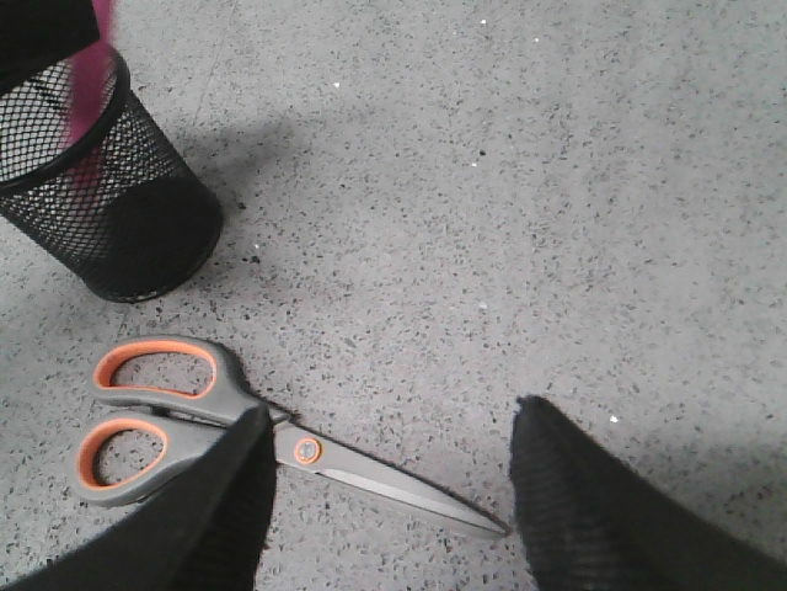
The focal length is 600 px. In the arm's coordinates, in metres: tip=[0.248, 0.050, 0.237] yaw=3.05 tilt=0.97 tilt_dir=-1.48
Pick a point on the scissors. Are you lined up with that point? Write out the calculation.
Scissors: at (304, 450)
Going straight down, the gripper lands at: (494, 555)
Error right in the picture ≈ -0.069 m
Error up in the picture ≈ 0.041 m
Picture right, in the arm's axes = (cos(yaw), sin(yaw)) = (cos(3.05), sin(3.05)) = (-0.996, 0.091)
Picture up, in the arm's axes = (-sin(yaw), cos(yaw)) = (-0.091, -0.996)
Move = error right × picture right + error up × picture up = -0.069 × (-0.996, 0.091) + 0.041 × (-0.091, -0.996) = (0.065, -0.047) m
New position = tip + move = (0.248, 0.050) + (0.065, -0.047) = (0.313, 0.003) m
Distance to move = √(0.065² + (-0.047)²) = 0.080 m
Lined up (within 0.02 m)? 0.080 ≥ 0.02, so no
